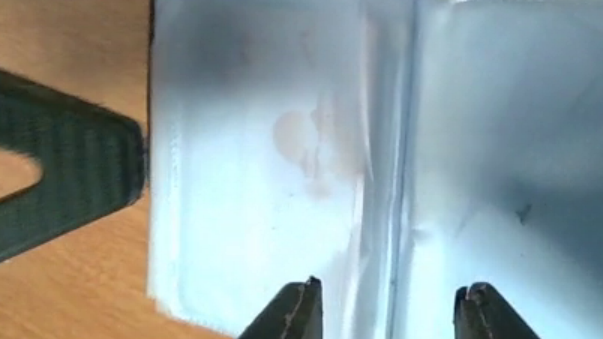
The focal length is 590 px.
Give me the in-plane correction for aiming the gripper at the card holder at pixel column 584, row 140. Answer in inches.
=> 1.4 inches to the right and 0.7 inches up
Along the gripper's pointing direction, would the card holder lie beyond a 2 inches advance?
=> No
